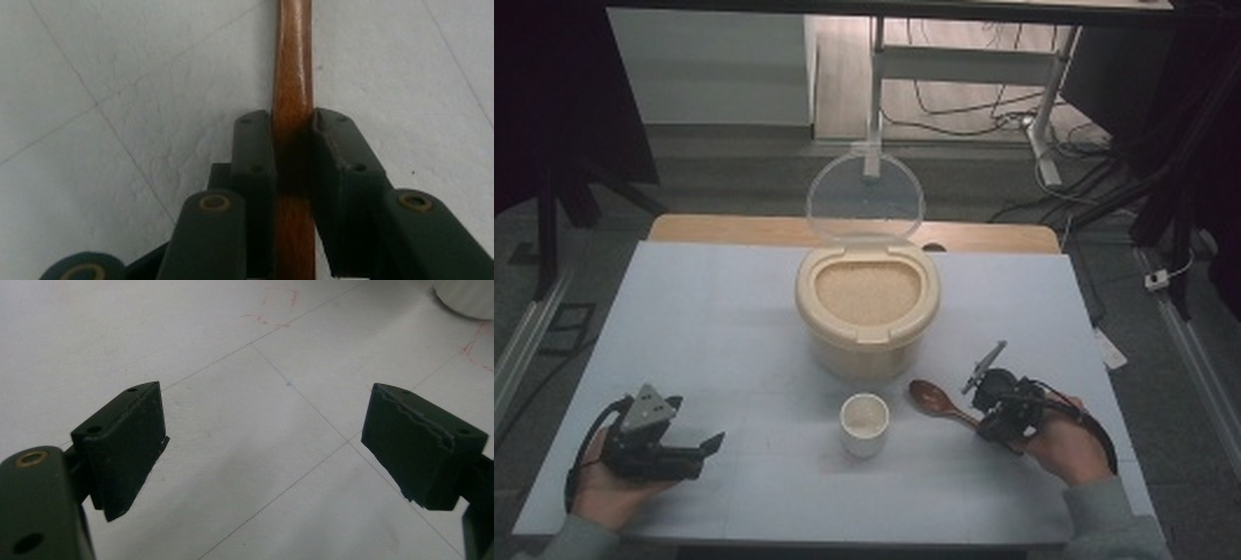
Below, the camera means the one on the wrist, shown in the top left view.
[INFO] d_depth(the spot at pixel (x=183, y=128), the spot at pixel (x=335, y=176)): 38 millimeters
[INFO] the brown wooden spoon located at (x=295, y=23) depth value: 89 millimeters
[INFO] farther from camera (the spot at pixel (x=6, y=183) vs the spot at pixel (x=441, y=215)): the spot at pixel (x=6, y=183)
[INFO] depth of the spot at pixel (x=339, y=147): 75 millimeters
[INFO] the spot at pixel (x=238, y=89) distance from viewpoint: 108 millimeters
